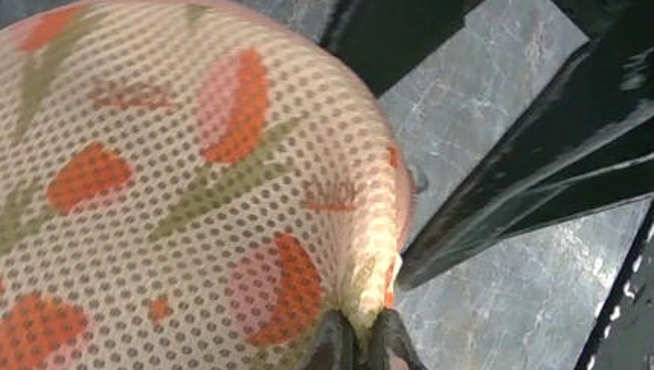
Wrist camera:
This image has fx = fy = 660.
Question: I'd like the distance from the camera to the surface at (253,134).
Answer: 158 mm.

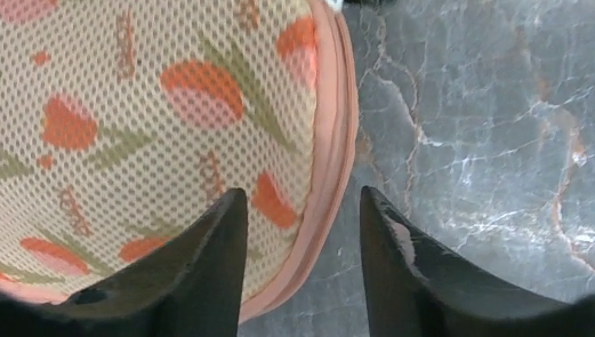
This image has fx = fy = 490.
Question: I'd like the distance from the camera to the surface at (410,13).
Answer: 209 mm.

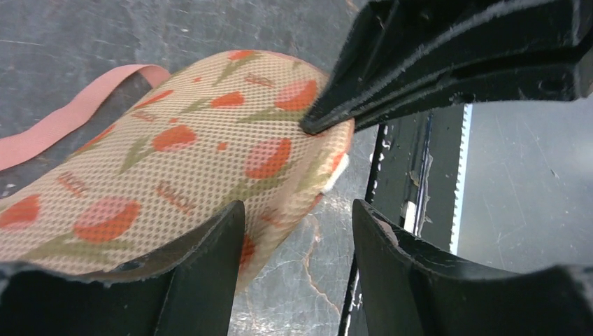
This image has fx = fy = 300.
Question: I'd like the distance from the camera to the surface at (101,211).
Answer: 144 mm.

